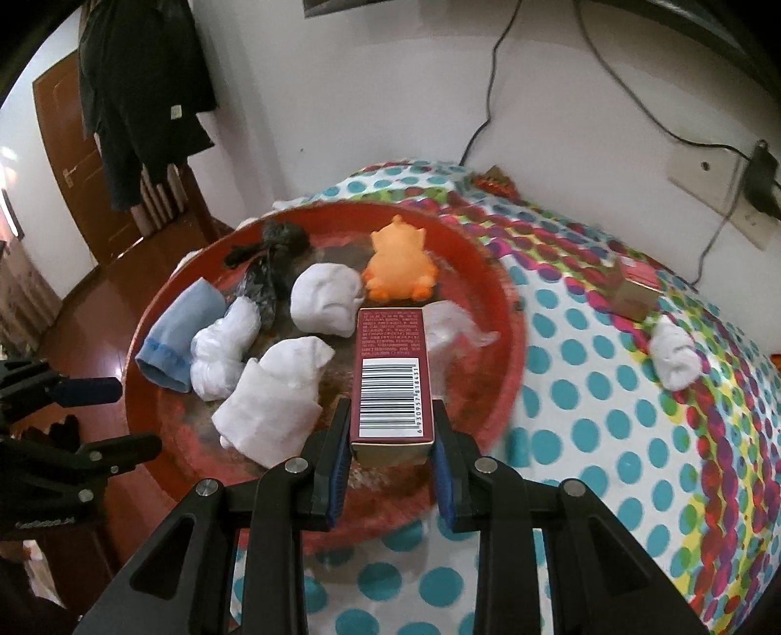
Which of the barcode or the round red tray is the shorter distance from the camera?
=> The barcode.
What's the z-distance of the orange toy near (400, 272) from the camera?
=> 22.4 cm.
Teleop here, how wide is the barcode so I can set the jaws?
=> 2.1 cm.
